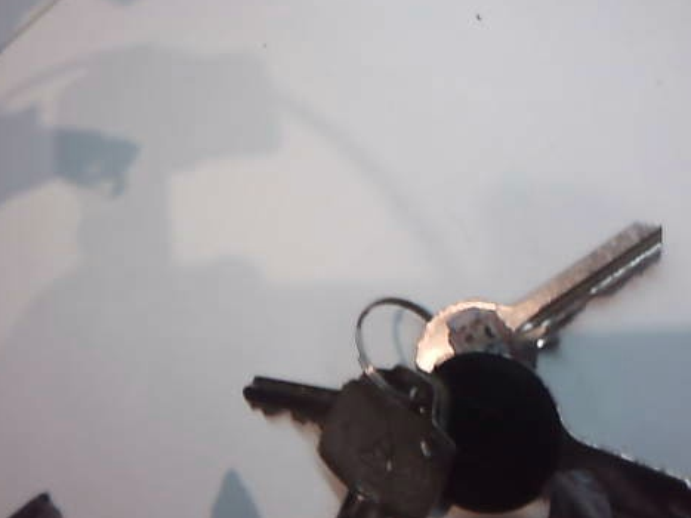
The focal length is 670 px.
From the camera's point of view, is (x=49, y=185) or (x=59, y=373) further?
(x=49, y=185)

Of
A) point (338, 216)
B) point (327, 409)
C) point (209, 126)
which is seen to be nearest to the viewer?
point (327, 409)

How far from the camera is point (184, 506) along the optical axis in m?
0.151

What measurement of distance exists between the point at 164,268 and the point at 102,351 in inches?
1.02

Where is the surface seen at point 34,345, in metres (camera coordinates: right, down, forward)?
(-0.083, 0.023, 0.185)

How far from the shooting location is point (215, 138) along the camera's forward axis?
0.611ft

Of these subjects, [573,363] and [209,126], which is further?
[209,126]

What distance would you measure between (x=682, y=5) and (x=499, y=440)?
0.104 metres

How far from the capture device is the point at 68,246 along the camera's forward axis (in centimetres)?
19.3

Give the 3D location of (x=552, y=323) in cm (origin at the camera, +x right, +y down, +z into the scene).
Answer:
(4.1, 1.3, 13.3)

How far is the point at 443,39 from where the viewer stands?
0.551ft

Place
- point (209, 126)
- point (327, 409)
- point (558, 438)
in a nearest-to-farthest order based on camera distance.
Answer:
1. point (558, 438)
2. point (327, 409)
3. point (209, 126)

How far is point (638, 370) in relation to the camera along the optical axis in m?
0.124

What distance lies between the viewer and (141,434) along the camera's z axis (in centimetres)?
16.2

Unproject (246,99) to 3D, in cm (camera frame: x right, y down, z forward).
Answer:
(-2.7, -4.4, 18.7)

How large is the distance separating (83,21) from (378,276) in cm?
14.7

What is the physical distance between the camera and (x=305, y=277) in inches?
6.28

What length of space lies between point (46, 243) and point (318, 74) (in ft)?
0.302

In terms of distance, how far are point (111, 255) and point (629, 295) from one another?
13.2cm

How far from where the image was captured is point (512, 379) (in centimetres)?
12.2

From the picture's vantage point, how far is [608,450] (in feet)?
0.388

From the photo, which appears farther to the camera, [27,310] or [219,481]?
[27,310]

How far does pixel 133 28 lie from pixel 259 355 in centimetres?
12.2
